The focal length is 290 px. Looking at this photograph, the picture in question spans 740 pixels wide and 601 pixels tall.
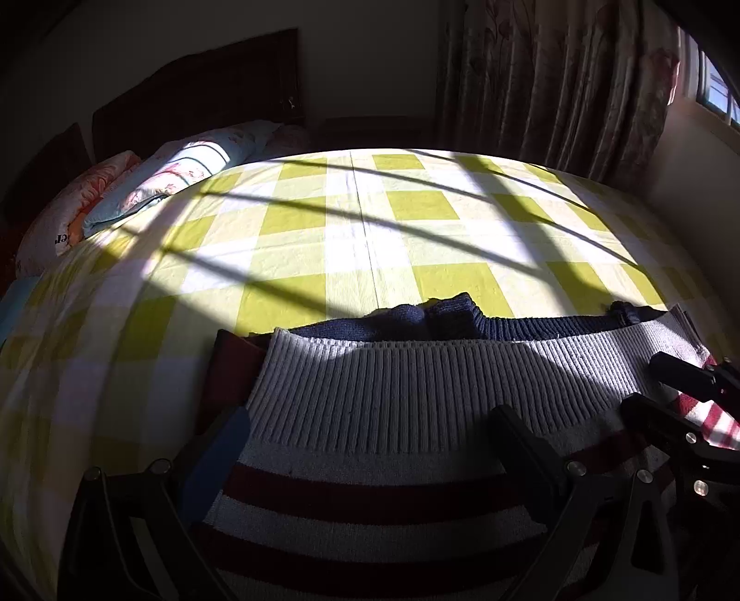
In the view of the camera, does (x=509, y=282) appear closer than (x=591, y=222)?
Yes

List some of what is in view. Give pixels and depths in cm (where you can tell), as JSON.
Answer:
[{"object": "dark headboard", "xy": [199, 102]}, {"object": "knit sweater", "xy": [393, 407], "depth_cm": 11.7}]

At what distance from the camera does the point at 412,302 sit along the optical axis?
172 mm

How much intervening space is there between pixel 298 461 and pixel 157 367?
0.381 ft

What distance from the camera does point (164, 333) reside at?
0.521 feet

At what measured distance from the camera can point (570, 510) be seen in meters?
0.047

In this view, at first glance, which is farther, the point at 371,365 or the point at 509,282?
the point at 509,282

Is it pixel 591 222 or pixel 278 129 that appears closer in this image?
pixel 591 222

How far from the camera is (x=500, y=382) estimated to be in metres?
0.121

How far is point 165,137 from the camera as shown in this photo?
108.0 cm

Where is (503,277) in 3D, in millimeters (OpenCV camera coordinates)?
(95, -33, 187)

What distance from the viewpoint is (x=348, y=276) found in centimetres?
18.7

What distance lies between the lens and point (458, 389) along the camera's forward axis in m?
0.120

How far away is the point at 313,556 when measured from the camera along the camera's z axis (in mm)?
78

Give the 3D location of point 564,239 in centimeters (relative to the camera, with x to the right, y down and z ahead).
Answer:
(18.8, -8.1, 22.2)

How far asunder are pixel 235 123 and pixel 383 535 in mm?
1754

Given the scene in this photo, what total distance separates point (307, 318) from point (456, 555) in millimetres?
145

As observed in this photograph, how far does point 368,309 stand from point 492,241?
0.410 feet
